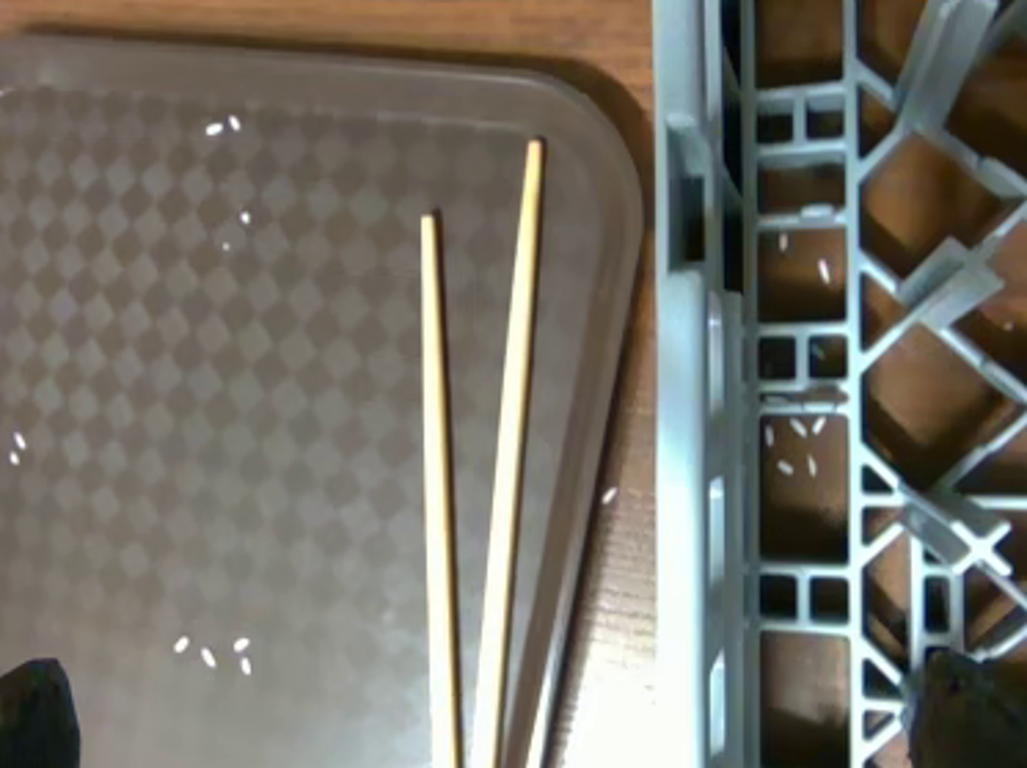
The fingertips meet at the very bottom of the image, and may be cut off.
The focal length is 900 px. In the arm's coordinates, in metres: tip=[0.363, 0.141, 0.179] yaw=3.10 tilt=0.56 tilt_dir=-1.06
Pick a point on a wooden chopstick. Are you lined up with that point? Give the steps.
Wooden chopstick: at (519, 350)
Where the gripper would land: (638, 600)
Gap right in the picture ≈ -0.054 m
Gap up in the picture ≈ 0.060 m
Picture right, in the arm's axes = (cos(yaw), sin(yaw)) = (cos(3.10), sin(3.10)) = (-0.999, 0.042)
Picture up, in the arm's axes = (-sin(yaw), cos(yaw)) = (-0.042, -0.999)
Move = gap right × picture right + gap up × picture up = -0.054 × (-0.999, 0.042) + 0.060 × (-0.042, -0.999) = (0.051, -0.062) m
New position = tip + move = (0.363, 0.141) + (0.051, -0.062) = (0.414, 0.079) m
Length of the move = √(0.051² + (-0.062)²) = 0.080 m
Lined up (within 0.02 m)? 0.080 ≥ 0.02, so no
